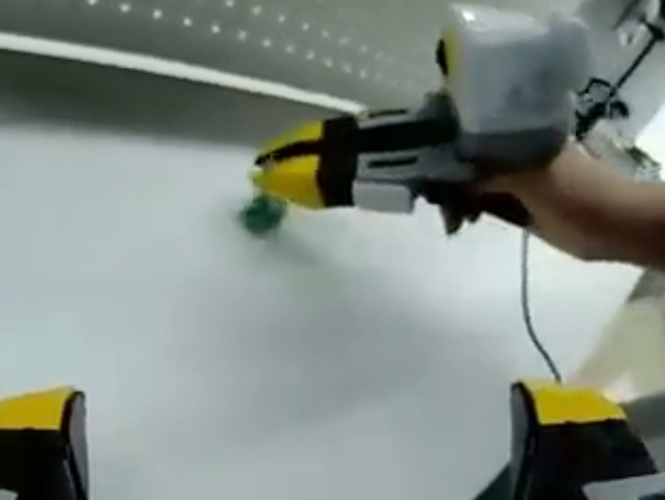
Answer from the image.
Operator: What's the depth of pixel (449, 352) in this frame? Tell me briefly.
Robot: Depth: 0.327 m.
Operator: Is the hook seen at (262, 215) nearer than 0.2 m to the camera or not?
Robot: Nope.
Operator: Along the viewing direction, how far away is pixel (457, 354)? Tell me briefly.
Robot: Looks like 0.331 m.
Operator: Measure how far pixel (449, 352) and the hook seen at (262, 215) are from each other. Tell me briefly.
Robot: roughly 0.170 m
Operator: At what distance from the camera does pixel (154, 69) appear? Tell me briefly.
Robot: Roughly 0.321 m from the viewpoint.
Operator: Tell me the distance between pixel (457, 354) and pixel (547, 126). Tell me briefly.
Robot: About 0.191 m apart.
